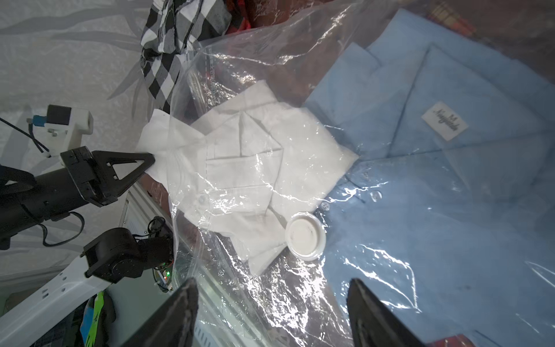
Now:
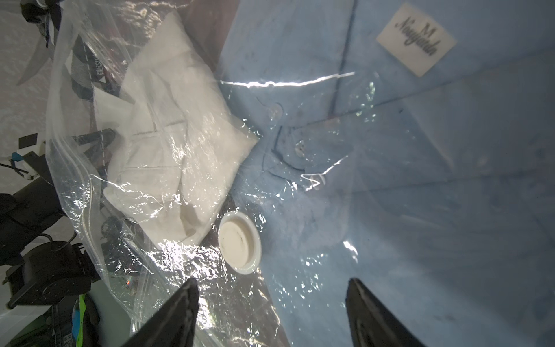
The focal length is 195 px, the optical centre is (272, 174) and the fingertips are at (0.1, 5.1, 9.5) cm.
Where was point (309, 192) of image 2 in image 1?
[369, 202]
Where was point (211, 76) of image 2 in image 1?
[314, 115]
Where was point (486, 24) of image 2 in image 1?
[486, 118]
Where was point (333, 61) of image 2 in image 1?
[392, 125]
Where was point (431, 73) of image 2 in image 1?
[454, 139]
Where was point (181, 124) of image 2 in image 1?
[277, 151]
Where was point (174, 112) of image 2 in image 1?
[267, 141]
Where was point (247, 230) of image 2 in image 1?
[315, 225]
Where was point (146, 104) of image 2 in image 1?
[233, 135]
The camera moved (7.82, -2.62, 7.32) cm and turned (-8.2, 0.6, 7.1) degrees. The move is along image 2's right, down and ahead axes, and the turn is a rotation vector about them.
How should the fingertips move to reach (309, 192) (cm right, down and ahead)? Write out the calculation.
In image 1: (369, 202)
Lens distortion: small
Without the rotation = (369, 202) rotated by (8.2, -0.6, -7.1) degrees = (367, 162)
Disparity in x = 367 − 309 = 58 px
Pixels from centre = 367 − 272 = 95 px
Depth = (focal length × move right − pixels from centre × move ahead) / disparity = (195 × 7.82 − 95 × 7.32) / 58 = (1524.9 − 695.4) / 58 = 829.5 / 58 = 14.3 cm
Right of the camera = (x − centre x) × depth / focal length = (309 − 272) × 14.3 / 195 = 2.7 cm
Down from the camera = (y − centre y) × depth / focal length = (192 − 174) × 14.3 / 195 = 1.3 cm
From the fingertips = (right, down, depth) − fingertips = (2.7, 1.3, 14.3) − (0.1, 5.1, 9.5) = (2.6, -3.8, 4.8) cm
If I closed now, would that point be between the fingertips? no
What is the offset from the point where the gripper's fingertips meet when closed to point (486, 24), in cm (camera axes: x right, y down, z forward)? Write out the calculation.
In image 1: (486, 118)
Lens distortion: small
Without the rotation = (486, 118) rotated by (8.2, -0.6, -7.1) degrees = (484, 59)
Disparity in y = 59 − 24 = 35 px
Pixels from centre = 59 − 174 = -115 px
Depth = (focal length × move down − pixels from centre × move ahead) / disparity = (195 × (-2.62) − (-115) × 7.32) / 35 = (-510.9 − (-841.8)) / 35 = 330.9 / 35 = 9.5 cm
Right of the camera ≈ 10.4 cm
Down from the camera ≈ -6.8 cm
From the fingertips = (right, down, depth) − fingertips = (10.4, -6.8, 9.5) − (0.1, 5.1, 9.5) = (10.3, -11.9, 0.0) cm
If I closed now, would that point be between the fingertips? no
